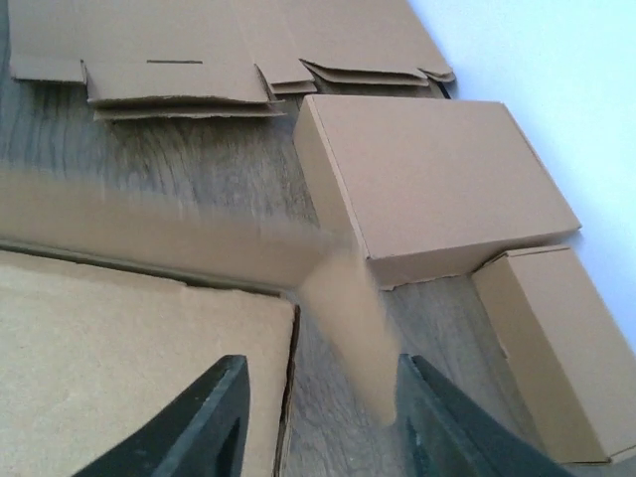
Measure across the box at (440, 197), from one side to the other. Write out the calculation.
Physical size ≈ 19.6 cm
Edges: (409, 98), (465, 272)
Size in pixels = √((465 - 409)² + (272 - 98)²) = 183 px
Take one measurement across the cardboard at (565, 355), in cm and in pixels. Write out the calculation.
Physical size ≈ 10.7 cm
Edges: (515, 377), (620, 332)
Size in pixels = √((620 - 515)² + (377 - 332)²) = 114 px
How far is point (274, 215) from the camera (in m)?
0.38
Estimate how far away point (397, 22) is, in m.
0.60
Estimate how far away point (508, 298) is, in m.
0.37
